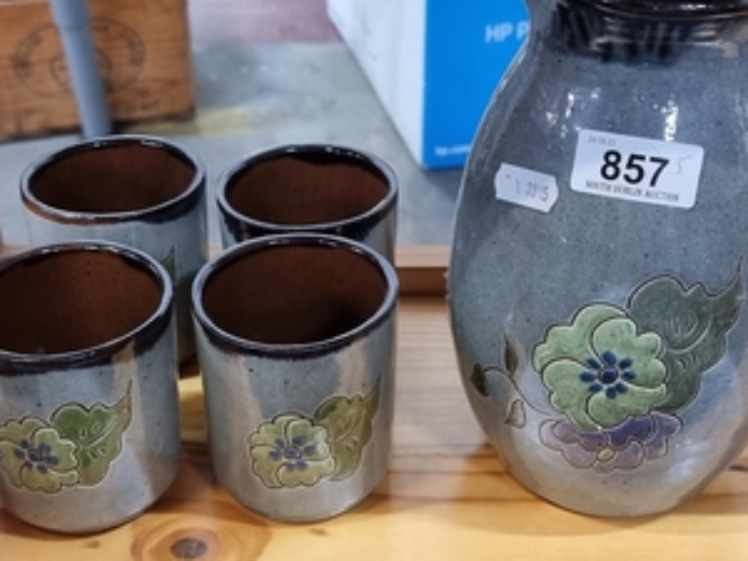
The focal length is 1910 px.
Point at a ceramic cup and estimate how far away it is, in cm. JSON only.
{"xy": [73, 382], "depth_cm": 71.3}
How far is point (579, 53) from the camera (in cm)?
67.9
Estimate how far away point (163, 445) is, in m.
0.756
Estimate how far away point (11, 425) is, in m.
0.724
